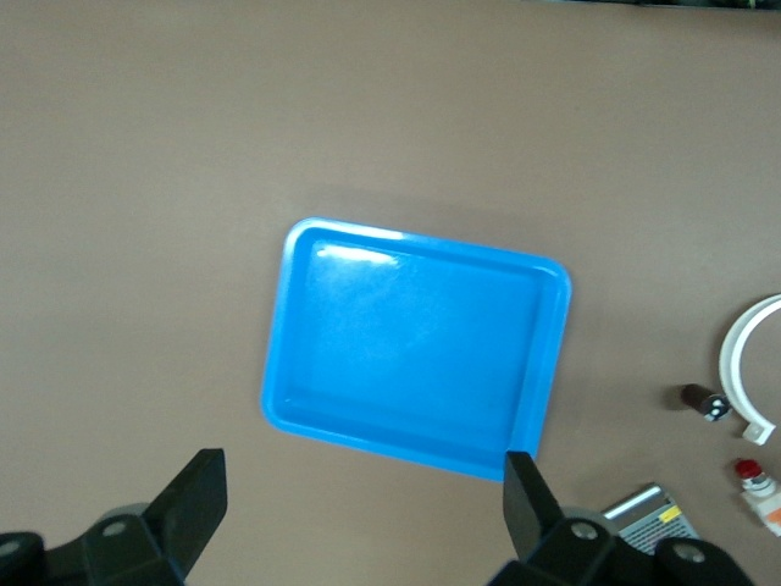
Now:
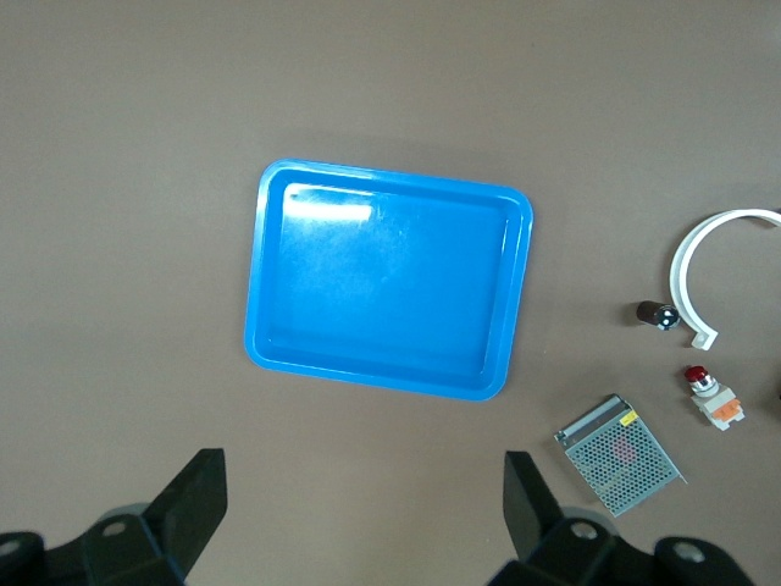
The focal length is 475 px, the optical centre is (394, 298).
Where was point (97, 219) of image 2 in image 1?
[122, 265]
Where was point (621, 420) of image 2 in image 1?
[661, 516]
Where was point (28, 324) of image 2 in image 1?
[48, 366]
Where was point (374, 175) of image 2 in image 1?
[404, 237]
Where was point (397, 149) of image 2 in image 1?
[429, 210]
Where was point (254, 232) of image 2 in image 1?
[277, 289]
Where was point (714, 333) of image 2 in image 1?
[770, 427]
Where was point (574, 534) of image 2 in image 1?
on the gripper
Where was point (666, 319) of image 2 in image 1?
[716, 409]
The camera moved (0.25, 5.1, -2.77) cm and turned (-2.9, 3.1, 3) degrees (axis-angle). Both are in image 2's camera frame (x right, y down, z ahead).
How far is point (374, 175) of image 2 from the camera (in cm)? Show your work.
Match in image 1: (404, 237)
Lens distortion: small
Without the rotation = (404, 237) rotated by (2.9, -3.1, -3) degrees = (374, 213)
Parallax in y = 213 − 175 = 38 px
Pixels from centre = 213 − 298 = -85 px
Depth = (focal length × move down − pixels from centre × move ahead) ÷ parallax = (475 × 5.1 − (-85) × (-2.77)) ÷ 38 = (2422.5 − 235.45) ÷ 38 = 2187.05 ÷ 38 = 57.6 cm
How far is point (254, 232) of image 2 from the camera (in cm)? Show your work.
Match in image 1: (277, 289)
Lens distortion: small
Without the rotation = (277, 289) rotated by (2.9, -3.1, -3) degrees = (248, 272)
Parallax in y = 272 − 232 = 40 px
Pixels from centre = 272 − 298 = -26 px
Depth = (focal length × move down − pixels from centre × move ahead) ÷ parallax = (475 × 5.1 − (-26) × (-2.77)) ÷ 40 = (2422.5 − 72.02) ÷ 40 = 2350.48 ÷ 40 = 58.8 cm
